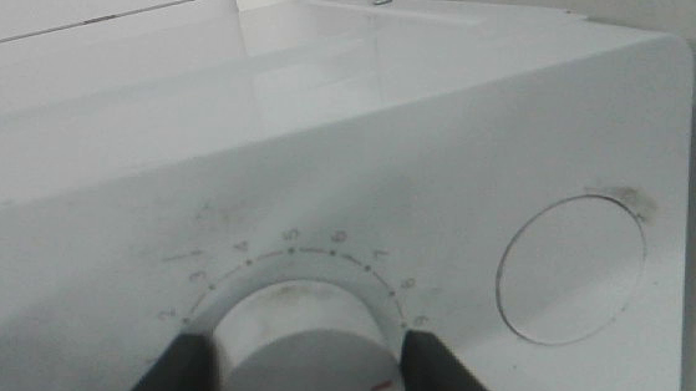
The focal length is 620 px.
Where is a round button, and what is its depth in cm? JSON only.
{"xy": [573, 265], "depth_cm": 13.9}
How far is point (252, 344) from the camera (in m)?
0.107
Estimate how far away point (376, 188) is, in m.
0.122
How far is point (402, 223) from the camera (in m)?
0.126
